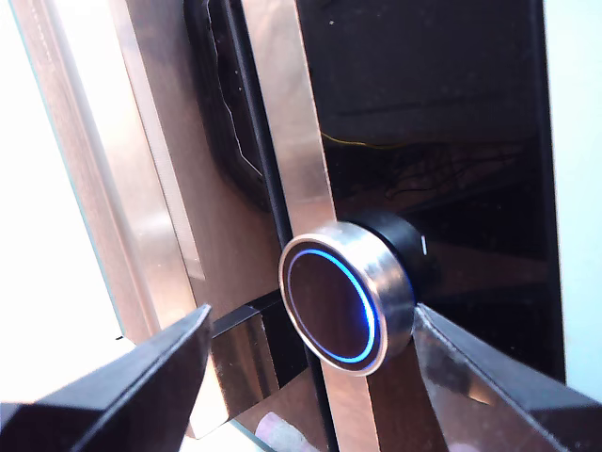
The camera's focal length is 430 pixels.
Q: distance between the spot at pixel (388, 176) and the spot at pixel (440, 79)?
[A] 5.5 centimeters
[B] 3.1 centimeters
[B] 3.1 centimeters
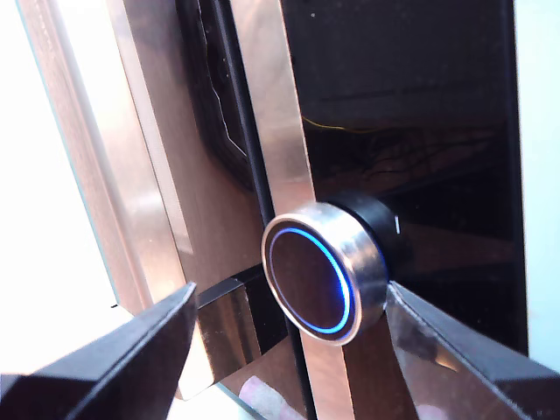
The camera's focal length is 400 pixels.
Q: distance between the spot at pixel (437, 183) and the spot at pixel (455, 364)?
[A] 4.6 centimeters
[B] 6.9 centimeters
[A] 4.6 centimeters
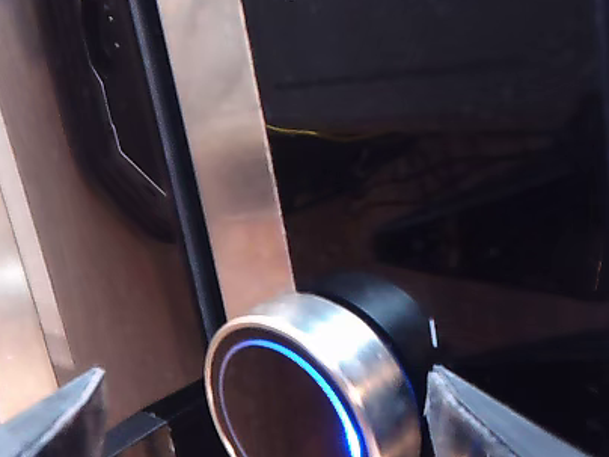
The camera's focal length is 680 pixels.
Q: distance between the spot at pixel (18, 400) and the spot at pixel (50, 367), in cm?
1.1 centimeters
